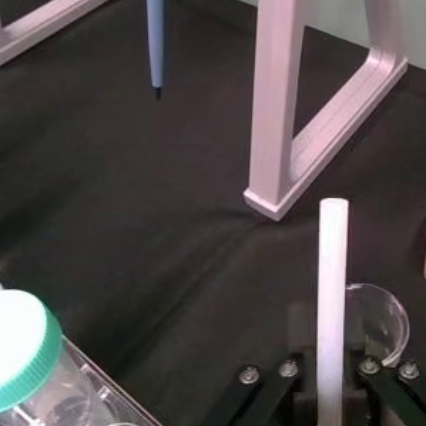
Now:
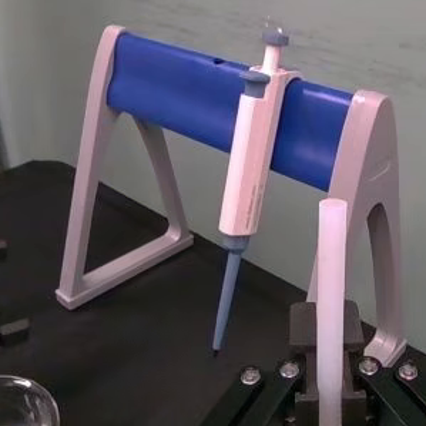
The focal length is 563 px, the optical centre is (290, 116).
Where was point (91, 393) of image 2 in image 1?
[28, 154]
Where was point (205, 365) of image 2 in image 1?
[163, 110]
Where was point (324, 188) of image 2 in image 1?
out of view
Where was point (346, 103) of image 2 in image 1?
out of view
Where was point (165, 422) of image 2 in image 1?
[117, 176]
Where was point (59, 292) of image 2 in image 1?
out of view
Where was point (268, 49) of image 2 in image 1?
out of view
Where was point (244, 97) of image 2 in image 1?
out of view
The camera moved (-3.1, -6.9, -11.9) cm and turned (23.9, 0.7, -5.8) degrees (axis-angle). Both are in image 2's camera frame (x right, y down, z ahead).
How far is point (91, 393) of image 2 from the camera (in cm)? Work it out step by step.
In image 1: (28, 154)
Lens distortion: too large to triangulate
Estimated depth ≈ 46.6 cm
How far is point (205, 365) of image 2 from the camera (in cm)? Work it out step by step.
In image 1: (163, 110)
Lens distortion: small
With the camera's turn undone = (163, 110) rotated by (-23.9, -0.7, 5.8) degrees = (133, 343)
Shift in x = 133 − 205 = -72 px
Pixels from centre = 133 − 290 = -157 px
Depth = (focal length × move right − pixels from centre × move ahead) ÷ shift = (563 × (-3.1) − (-157) × (-11.9)) ÷ (-72) = (-1745.3 − 1868.3) ÷ (-72) = -3613.6 ÷ (-72) = 50.2 cm
